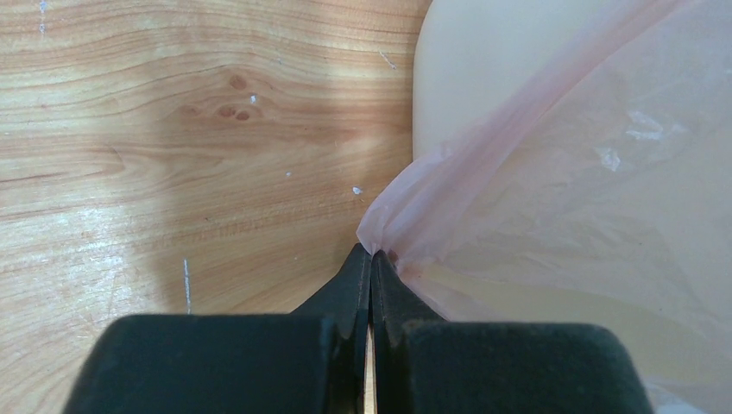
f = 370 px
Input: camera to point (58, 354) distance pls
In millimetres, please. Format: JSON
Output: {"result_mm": 108}
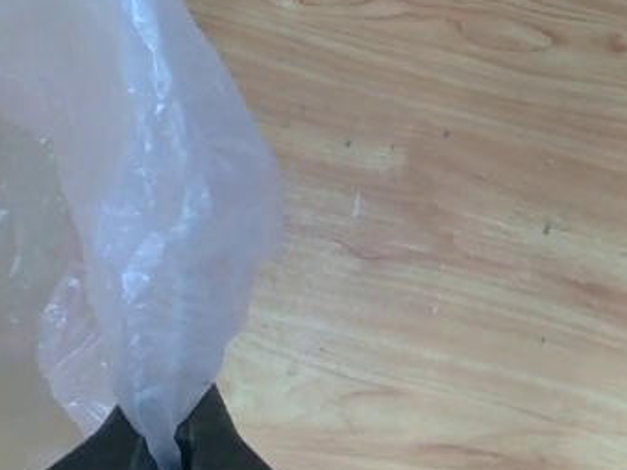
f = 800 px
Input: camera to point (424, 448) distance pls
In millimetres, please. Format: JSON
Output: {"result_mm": 397}
